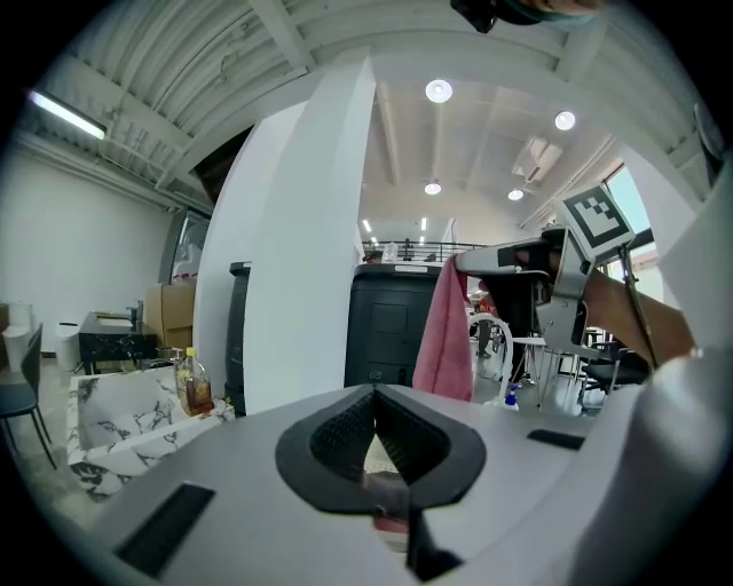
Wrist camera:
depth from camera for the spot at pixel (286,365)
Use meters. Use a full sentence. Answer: The spot at pixel (286,365) sits 0.370 meters from the camera.
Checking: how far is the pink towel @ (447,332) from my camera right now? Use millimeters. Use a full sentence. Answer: The pink towel @ (447,332) lies at roughly 198 millimeters from the camera.
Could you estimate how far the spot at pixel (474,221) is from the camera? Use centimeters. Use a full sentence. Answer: Measured from the camera, the spot at pixel (474,221) is 514.0 centimeters away.
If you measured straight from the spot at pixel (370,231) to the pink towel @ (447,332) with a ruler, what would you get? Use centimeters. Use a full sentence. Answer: The 3D distance between the spot at pixel (370,231) and the pink towel @ (447,332) comes to 668.2 centimeters.
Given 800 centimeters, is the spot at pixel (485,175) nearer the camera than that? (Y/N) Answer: Y
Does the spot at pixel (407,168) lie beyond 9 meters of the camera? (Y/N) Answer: N
